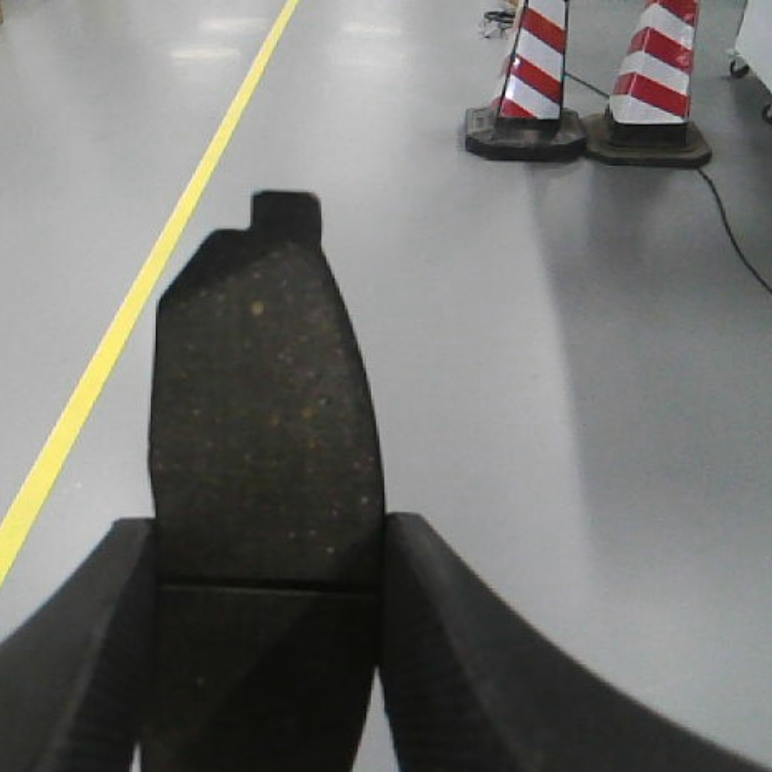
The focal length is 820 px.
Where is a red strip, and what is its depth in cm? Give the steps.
Position in the image: (645, 90)
Edge pixels: (618, 81), (688, 105)
Span in pixels = sqrt((688 - 618)**2 + (105 - 81)**2) = 74 px
Actual span ~ 21.4 cm
Depth = focal length * actual span / span in pixels = 820 * 21.4 / 74 = 237.1 cm
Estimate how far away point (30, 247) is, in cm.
222.3
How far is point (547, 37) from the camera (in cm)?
241.9
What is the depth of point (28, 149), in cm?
275.7
